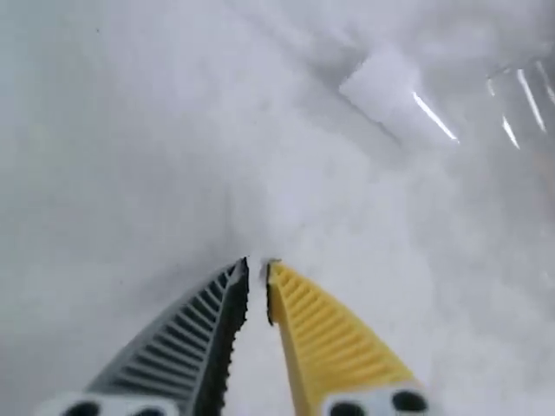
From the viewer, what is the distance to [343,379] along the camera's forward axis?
8.2 centimetres

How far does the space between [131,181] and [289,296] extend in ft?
0.254

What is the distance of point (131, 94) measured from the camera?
0.147 m

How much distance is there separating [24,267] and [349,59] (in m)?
0.144

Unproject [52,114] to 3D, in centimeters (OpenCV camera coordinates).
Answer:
(-8.4, -3.5, 14.6)

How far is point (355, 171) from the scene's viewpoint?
15.0 centimetres

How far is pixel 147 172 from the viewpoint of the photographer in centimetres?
14.7

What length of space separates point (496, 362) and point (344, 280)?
0.067 m

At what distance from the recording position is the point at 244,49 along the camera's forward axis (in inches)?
5.85

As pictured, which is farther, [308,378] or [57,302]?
[57,302]

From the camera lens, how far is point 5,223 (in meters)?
0.144

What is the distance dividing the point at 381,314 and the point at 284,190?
0.196 feet

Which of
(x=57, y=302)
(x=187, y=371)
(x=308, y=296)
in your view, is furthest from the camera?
(x=57, y=302)

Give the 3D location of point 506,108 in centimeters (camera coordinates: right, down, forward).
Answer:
(8.8, -3.9, 15.2)

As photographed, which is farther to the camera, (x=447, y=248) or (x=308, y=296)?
(x=447, y=248)

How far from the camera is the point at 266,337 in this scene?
15.2cm

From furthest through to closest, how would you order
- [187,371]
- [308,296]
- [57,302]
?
1. [57,302]
2. [308,296]
3. [187,371]

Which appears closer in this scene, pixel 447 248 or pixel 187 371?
pixel 187 371

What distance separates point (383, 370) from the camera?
0.274ft

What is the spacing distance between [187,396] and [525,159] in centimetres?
14.7

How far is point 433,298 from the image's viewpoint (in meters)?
0.150

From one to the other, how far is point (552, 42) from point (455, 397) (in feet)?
0.472

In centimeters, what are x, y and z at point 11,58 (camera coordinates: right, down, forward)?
(-10.0, -5.6, 14.5)
